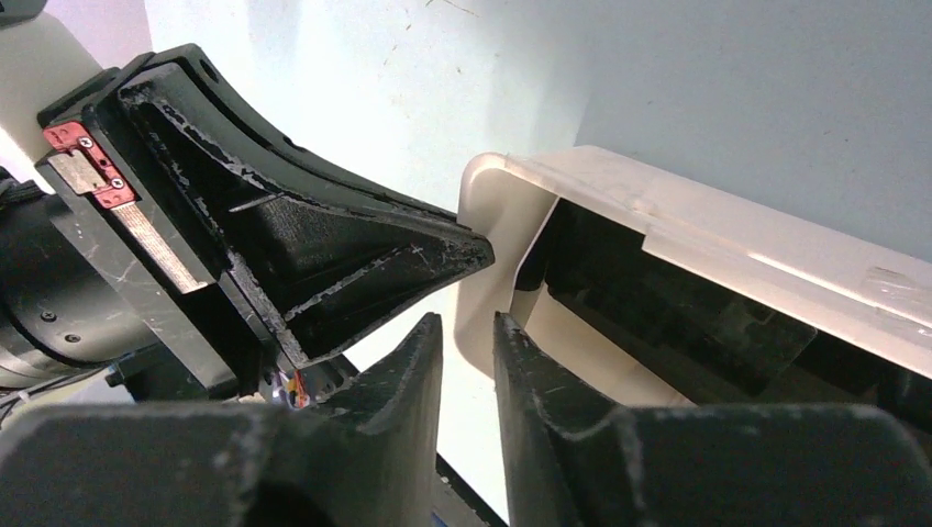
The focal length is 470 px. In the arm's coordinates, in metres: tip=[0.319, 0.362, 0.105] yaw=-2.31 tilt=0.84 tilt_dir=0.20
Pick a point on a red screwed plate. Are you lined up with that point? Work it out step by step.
Red screwed plate: pixel (82, 154)
Going straight down, the gripper lands at: (588, 250)
Error right in the picture ≈ -0.043 m
Error up in the picture ≈ 0.058 m
Picture right, in the arm's axes = (cos(yaw), sin(yaw)) = (cos(-2.31), sin(-2.31)) = (-0.674, -0.739)
Picture up, in the arm's axes = (-sin(yaw), cos(yaw)) = (0.739, -0.674)
Move = error right · picture right + error up · picture up = -0.043 · (-0.674, -0.739) + 0.058 · (0.739, -0.674) = (0.072, -0.007) m
New position = tip + move = (0.319, 0.362) + (0.072, -0.007) = (0.391, 0.355) m
Distance to move = √(0.072² + (-0.007)²) = 0.072 m
Lined up (within 0.02 m)? 0.072 ≥ 0.02, so no
